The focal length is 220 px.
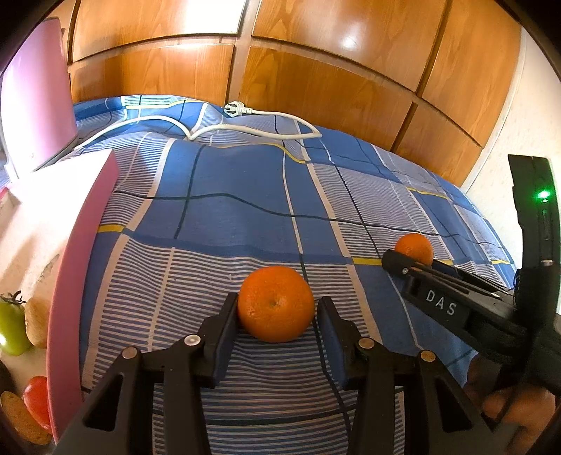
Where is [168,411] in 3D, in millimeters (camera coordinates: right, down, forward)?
(-31, 47, 40)

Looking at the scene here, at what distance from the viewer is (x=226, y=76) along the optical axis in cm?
28.8

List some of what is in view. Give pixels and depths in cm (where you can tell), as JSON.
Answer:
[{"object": "white power cable", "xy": [246, 129]}, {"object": "pink lid", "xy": [35, 105]}, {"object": "orange", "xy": [276, 302], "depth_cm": 9.7}, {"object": "green tomato", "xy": [11, 329]}, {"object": "pink-rimmed box", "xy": [66, 279]}, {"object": "red tomato", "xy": [37, 398]}]

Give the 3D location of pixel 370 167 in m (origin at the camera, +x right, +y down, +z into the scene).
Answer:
(0.147, -0.122, 0.307)

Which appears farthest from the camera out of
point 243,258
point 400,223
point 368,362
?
point 400,223

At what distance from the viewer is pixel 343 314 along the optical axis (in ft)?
0.421

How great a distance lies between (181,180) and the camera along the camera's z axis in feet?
0.587

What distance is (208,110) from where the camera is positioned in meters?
0.287

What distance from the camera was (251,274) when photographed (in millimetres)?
108

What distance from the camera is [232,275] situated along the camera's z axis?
128 mm

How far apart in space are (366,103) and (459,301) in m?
0.431

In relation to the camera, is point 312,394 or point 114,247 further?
point 114,247

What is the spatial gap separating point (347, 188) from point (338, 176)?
23mm

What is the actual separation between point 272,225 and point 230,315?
3.59 inches

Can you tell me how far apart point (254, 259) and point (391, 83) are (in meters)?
0.457

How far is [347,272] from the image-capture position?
15.5 centimetres

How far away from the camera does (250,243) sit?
0.151 m

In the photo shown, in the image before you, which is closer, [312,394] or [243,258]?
[312,394]
